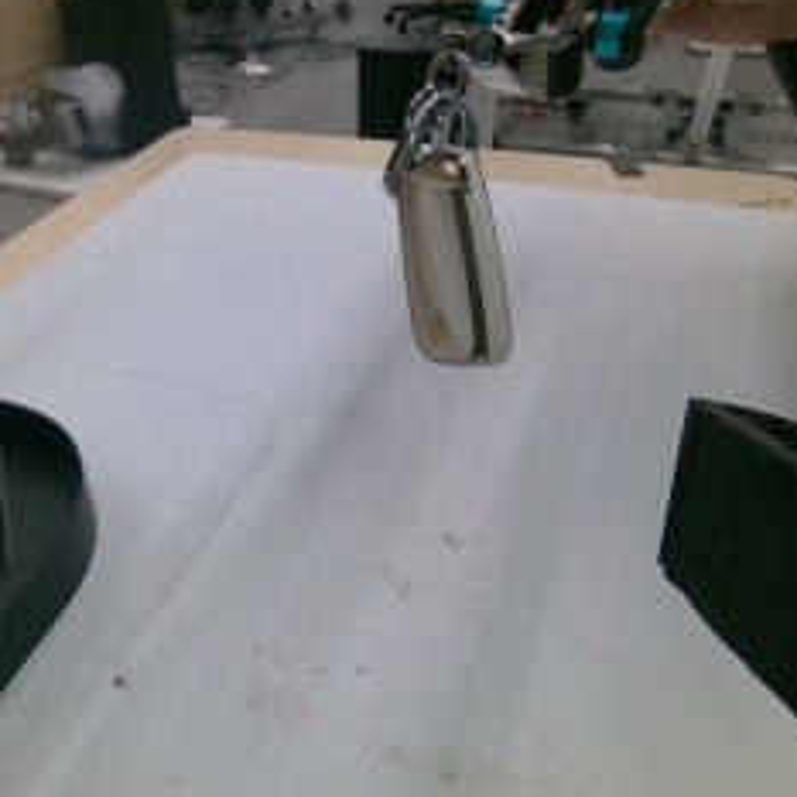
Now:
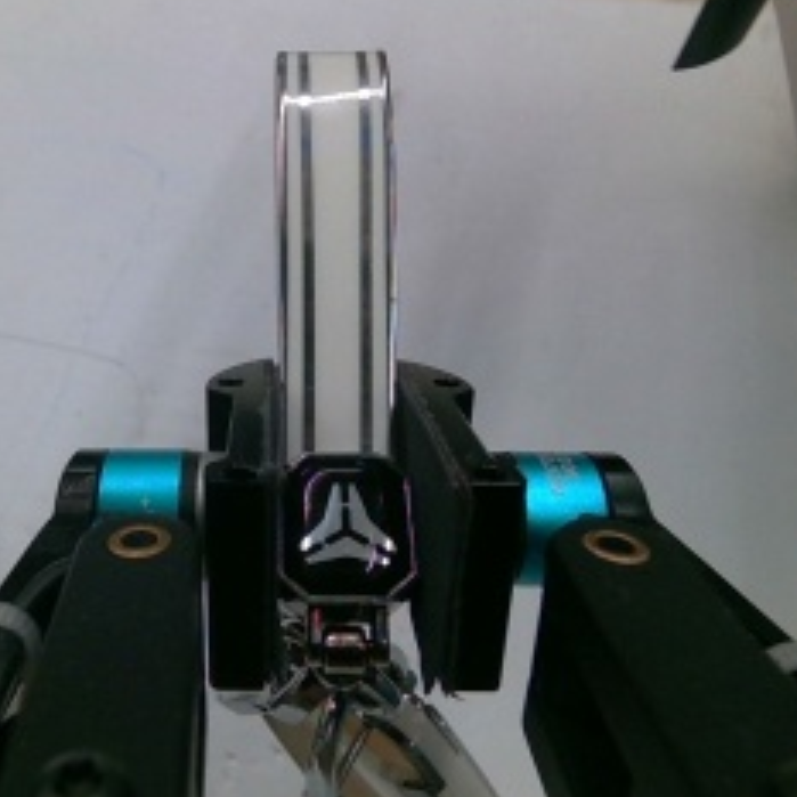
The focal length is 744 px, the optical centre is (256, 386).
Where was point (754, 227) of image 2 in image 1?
[794, 353]
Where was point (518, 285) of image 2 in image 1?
[585, 378]
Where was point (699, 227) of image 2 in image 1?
[745, 350]
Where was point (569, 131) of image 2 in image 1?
[633, 282]
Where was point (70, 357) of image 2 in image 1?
[216, 397]
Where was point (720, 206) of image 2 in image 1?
[763, 338]
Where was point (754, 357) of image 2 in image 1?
hidden
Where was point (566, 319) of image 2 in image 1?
[626, 403]
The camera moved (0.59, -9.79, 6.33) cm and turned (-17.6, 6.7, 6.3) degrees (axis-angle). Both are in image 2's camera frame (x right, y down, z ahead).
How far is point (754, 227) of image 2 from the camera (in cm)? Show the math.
Same point in image 1: (794, 353)
Lens distortion: small
With the camera's turn undone = (794, 353) rotated by (17.6, -6.7, -6.3) degrees = (685, 69)
Shift in y = 69 - 227 = -158 px
Pixels from centre = 69 - 386 = -317 px
Depth = (focal length * move down - pixels from centre * move ahead) / shift = (744 * (-9.79) - (-317) * 6.33) / (-158) = (-7283.76 - (-2006.61)) / (-158) = -5277.15 / (-158) = 33.4 cm
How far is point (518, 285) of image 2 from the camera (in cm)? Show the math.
Same point in image 1: (585, 378)
Lens distortion: small
With the camera's turn undone = (585, 378) rotated by (17.6, -6.7, -6.3) degrees = (485, 114)
Shift in y = 114 - 285 = -171 px
Pixels from centre = 114 - 386 = -272 px
Depth = (focal length * move down - pixels from centre * move ahead) / shift = (744 * (-9.79) - (-272) * 6.33) / (-171) = (-7283.76 - (-1721.76)) / (-171) = -5562 / (-171) = 32.5 cm
